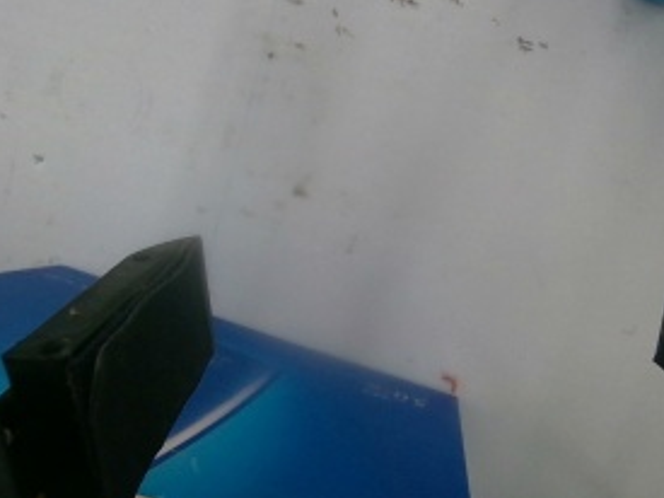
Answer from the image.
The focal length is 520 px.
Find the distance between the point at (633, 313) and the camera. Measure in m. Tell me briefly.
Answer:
The depth is 0.269 meters.
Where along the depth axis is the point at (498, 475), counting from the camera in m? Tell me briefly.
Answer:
Around 0.289 meters.
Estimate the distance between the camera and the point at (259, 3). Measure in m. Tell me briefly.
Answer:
Its depth is about 0.288 meters.
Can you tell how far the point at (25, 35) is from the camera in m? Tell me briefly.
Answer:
It's 0.312 meters away.
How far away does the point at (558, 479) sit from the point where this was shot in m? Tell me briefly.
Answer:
Approximately 0.283 meters.
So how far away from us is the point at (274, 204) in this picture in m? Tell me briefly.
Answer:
Its depth is about 0.297 meters.
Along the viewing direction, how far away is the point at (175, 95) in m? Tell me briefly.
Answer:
Close to 0.301 meters.
